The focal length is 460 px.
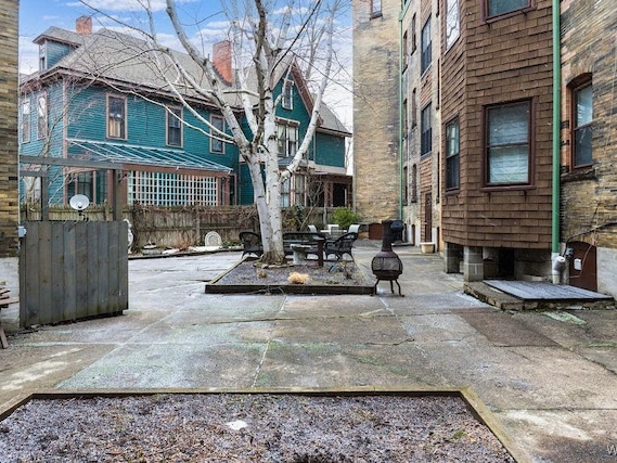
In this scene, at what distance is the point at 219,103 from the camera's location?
11.1m

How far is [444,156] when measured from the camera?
1064 centimetres

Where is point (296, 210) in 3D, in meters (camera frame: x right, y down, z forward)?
(-0.56, -0.98, 21.97)

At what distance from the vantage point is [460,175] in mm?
9140

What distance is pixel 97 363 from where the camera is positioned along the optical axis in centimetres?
437

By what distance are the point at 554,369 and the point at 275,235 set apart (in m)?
8.46

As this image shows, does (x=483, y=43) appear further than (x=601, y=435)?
Yes

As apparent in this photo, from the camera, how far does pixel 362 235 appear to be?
77.5 ft

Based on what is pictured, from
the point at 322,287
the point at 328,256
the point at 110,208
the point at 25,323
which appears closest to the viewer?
the point at 25,323

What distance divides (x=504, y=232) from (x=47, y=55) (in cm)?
1895

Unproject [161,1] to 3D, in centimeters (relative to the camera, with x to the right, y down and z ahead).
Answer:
(-348, -544, 1098)

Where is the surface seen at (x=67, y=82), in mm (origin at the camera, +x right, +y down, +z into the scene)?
(-8873, -5485, 17235)

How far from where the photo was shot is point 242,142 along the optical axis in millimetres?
11418

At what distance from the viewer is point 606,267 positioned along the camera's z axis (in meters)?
6.50

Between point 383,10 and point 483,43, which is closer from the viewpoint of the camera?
point 483,43

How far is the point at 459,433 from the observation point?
2768mm

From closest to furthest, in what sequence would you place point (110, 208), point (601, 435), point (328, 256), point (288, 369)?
point (601, 435) → point (288, 369) → point (328, 256) → point (110, 208)

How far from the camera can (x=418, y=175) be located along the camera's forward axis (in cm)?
1852

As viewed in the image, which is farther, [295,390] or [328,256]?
[328,256]

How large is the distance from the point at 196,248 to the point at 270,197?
686 centimetres

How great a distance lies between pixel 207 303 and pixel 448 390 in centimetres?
497

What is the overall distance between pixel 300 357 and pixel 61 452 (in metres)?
2.28

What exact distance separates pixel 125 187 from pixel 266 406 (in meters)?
17.8
